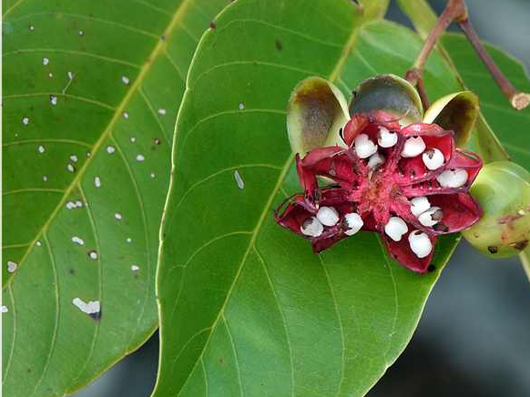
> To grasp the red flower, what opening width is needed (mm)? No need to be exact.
44
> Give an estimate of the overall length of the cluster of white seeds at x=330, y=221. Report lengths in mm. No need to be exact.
14
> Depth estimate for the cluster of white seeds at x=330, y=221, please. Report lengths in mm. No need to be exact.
161
